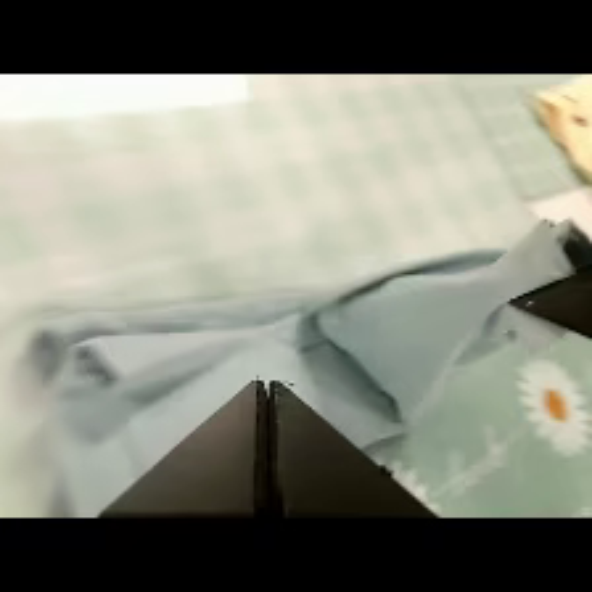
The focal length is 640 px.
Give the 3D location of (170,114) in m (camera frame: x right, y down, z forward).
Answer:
(-0.100, -0.182, 0.604)

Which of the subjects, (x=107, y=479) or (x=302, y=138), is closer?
(x=107, y=479)

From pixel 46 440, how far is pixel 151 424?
2.94 inches

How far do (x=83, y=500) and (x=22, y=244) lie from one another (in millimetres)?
199

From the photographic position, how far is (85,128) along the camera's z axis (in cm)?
54.9

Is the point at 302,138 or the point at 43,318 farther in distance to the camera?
the point at 302,138

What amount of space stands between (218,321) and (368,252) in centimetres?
21.6

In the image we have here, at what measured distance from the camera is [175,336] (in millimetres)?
505

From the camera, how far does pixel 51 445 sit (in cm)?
44.7

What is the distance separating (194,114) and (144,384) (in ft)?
0.93

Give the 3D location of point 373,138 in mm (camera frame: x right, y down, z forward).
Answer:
(117, -200, 756)

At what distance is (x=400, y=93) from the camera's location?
0.81 metres

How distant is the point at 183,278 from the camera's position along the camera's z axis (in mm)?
552

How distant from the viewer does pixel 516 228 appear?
2.767 feet

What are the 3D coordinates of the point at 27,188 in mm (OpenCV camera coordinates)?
(-197, -93, 503)

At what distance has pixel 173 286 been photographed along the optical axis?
0.54 m

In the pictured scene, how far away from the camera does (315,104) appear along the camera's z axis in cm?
71.8

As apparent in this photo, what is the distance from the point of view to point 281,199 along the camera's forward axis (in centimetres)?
64.6

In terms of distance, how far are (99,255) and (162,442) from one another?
163mm

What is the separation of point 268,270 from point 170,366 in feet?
0.50
